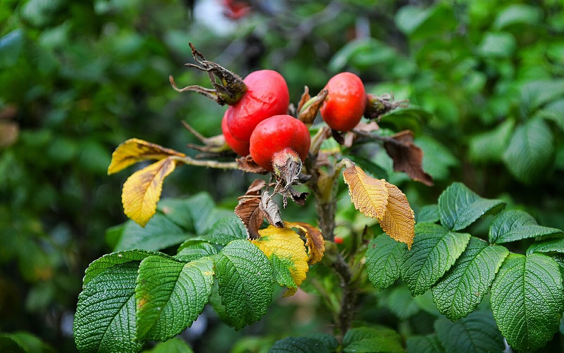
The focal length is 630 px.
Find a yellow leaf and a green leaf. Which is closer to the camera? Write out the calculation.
Yellow leaf: pixel (137, 154), depth ≈ 26.9 cm
Green leaf: pixel (243, 282), depth ≈ 21.3 cm
Depths: 21.3 < 26.9
Answer: green leaf
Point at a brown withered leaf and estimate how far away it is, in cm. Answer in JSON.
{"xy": [398, 216], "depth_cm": 22.3}
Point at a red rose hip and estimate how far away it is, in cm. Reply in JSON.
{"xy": [344, 102], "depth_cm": 24.9}
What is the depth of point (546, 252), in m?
0.226
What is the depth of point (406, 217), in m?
0.222
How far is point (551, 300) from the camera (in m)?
0.211
